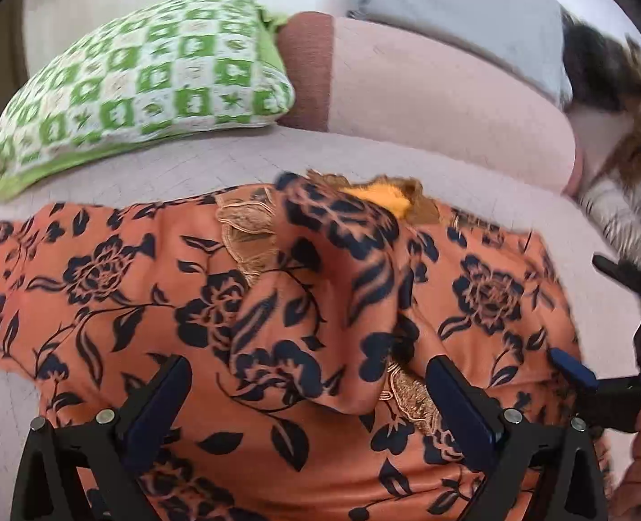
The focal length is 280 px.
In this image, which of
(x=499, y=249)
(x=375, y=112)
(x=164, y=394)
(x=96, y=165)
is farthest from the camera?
(x=375, y=112)

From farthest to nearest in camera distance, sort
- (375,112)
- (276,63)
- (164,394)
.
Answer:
(375,112) > (276,63) > (164,394)

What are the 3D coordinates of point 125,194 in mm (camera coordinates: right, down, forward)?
(-198, -71, 227)

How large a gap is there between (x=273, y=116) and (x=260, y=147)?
0.06 meters

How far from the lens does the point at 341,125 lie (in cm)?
42.5

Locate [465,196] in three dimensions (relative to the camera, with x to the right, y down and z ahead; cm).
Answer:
(17.9, -8.0, 30.3)

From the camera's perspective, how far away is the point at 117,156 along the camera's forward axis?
0.923 ft

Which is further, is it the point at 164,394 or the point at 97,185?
the point at 97,185

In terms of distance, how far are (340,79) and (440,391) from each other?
45.1 cm

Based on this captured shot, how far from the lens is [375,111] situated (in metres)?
0.41

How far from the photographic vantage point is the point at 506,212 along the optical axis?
0.986 feet

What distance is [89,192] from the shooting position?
0.748 feet

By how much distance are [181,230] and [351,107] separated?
1.193ft

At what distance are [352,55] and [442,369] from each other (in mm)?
467

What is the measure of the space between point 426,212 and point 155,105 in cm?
32.7

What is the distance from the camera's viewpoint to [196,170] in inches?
10.49

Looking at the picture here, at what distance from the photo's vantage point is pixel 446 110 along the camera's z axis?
0.41 meters

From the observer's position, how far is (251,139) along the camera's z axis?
0.33 metres

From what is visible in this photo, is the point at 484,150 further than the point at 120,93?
Yes

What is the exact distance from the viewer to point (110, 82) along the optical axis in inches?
8.37

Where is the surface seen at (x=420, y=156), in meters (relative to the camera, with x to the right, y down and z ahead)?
(0.148, -0.153, 0.368)

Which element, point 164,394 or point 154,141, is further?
point 154,141

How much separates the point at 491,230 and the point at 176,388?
272 mm
